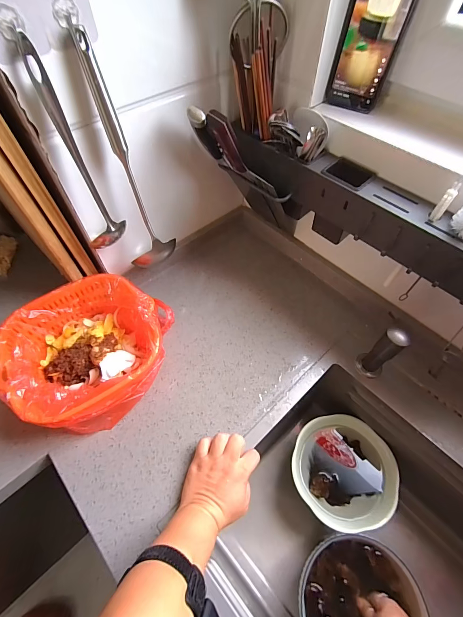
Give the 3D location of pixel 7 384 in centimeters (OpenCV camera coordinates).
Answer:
(-31.8, 10.8, 42.8)

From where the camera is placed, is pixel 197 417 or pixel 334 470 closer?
pixel 197 417

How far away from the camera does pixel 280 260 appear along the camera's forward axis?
705 millimetres

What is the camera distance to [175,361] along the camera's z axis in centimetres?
54.9

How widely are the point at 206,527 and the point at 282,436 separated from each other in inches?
12.75

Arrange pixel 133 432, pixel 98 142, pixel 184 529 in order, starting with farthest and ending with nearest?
pixel 133 432, pixel 98 142, pixel 184 529

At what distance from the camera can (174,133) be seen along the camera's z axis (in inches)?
19.21

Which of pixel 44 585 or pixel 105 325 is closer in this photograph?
pixel 105 325

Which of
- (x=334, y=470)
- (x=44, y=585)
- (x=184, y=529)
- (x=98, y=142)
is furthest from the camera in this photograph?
(x=44, y=585)

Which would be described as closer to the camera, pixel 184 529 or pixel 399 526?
pixel 184 529

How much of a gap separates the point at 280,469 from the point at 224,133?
0.631m

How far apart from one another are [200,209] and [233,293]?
18.7cm

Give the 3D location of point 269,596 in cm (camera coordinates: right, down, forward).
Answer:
(6.6, 50.2, 52.5)

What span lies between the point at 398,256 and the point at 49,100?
19.00 inches

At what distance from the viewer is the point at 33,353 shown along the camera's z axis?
1.670 ft

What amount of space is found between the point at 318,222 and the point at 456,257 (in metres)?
0.224

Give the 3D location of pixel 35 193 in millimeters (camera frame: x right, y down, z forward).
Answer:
(-279, -164, 429)

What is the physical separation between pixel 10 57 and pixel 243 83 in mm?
309

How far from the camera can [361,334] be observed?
58.9cm

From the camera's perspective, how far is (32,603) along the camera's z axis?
1001 mm

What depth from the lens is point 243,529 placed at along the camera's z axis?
0.579 meters

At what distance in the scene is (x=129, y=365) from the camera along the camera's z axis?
498 millimetres

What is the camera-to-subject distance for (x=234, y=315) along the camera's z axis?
1.982 feet
